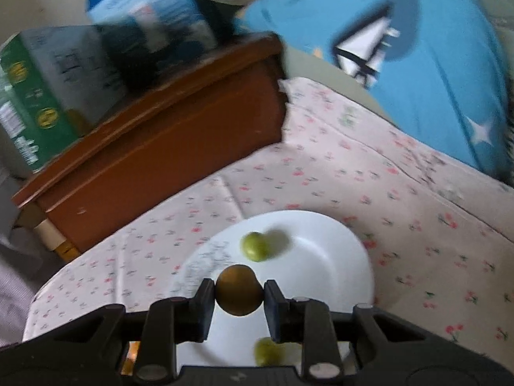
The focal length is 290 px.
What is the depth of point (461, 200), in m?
0.180
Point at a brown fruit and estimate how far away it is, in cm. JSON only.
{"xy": [238, 289], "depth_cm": 13.6}
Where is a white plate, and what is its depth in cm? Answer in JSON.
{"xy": [319, 259], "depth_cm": 26.4}
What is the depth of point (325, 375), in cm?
5.5
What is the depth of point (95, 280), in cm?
40.7
